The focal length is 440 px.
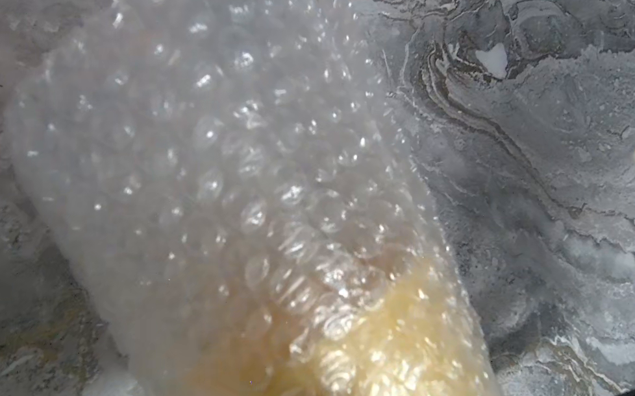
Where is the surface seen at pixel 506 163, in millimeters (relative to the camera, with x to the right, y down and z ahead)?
(99, -16, 230)

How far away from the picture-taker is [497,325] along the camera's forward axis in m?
0.209

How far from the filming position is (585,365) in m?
0.225

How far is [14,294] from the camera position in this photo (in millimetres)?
141

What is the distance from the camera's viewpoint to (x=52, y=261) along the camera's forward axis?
147mm

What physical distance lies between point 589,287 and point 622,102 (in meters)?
0.114

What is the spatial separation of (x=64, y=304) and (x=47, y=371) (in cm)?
2.1

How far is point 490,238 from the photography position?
0.713ft

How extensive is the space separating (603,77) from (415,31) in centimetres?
13.4

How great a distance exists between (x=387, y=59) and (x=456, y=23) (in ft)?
0.159

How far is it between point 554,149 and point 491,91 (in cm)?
4.9

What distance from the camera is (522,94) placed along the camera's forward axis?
243mm

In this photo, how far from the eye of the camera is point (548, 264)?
0.750ft

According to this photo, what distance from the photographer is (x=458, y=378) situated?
0.118 metres

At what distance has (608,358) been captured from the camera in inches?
9.12

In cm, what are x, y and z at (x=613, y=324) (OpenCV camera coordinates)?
(16.4, 6.6, 23.8)

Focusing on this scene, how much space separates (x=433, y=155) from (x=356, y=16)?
71 mm

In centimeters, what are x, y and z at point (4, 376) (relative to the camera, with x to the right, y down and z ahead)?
(-10.1, 5.4, 13.6)
